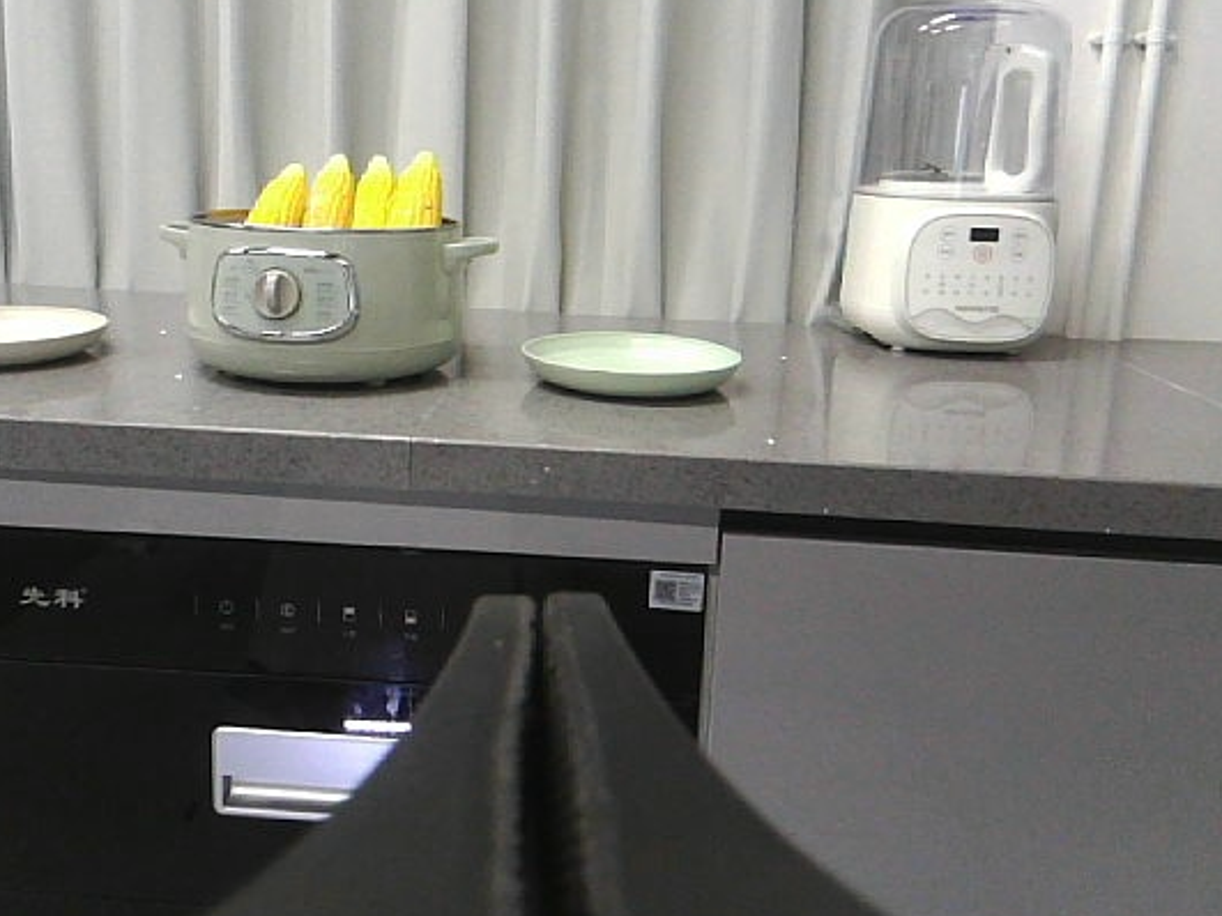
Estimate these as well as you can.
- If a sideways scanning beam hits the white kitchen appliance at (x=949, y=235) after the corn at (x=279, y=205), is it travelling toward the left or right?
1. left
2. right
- 2.
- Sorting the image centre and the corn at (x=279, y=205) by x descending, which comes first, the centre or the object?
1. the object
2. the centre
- 2.
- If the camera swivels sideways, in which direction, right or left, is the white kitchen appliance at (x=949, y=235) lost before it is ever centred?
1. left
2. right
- 1.
